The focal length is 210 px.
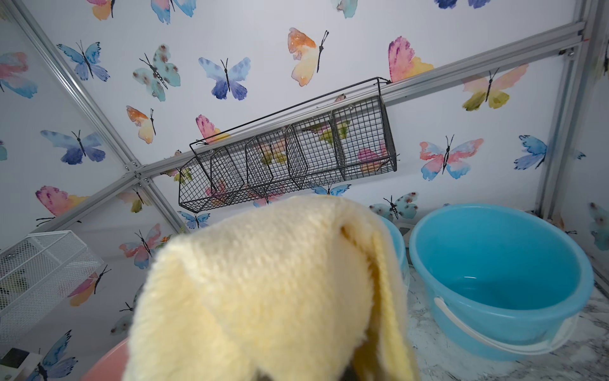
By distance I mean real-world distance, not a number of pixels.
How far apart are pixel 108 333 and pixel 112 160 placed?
500mm

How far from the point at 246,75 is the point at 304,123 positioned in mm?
184

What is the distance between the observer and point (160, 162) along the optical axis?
0.721m

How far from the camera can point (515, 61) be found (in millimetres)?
419

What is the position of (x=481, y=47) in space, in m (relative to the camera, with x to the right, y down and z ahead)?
(0.358, -0.269, 0.434)

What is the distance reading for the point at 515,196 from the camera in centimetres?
56.9

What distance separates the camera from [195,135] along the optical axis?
2.152 feet

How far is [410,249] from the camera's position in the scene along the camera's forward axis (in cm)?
38.2

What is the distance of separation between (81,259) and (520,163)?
3.450 feet

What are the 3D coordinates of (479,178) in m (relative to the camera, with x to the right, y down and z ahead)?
(0.461, -0.027, 0.564)

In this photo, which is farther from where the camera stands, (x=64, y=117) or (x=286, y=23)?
(x=64, y=117)

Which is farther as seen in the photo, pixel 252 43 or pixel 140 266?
pixel 140 266

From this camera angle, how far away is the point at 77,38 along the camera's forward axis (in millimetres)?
575

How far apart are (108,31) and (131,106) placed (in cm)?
17.5

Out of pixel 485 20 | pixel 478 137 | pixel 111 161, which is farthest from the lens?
pixel 111 161

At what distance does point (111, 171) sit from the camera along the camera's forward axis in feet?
2.291

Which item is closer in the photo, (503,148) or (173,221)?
(503,148)

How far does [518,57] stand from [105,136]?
1.098m

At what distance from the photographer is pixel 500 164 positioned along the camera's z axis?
0.539 meters

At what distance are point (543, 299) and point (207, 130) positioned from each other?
806mm

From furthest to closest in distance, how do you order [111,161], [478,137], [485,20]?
[111,161] → [478,137] → [485,20]

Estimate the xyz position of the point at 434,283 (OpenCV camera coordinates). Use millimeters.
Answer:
(193, 131, 320)

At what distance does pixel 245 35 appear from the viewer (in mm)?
501
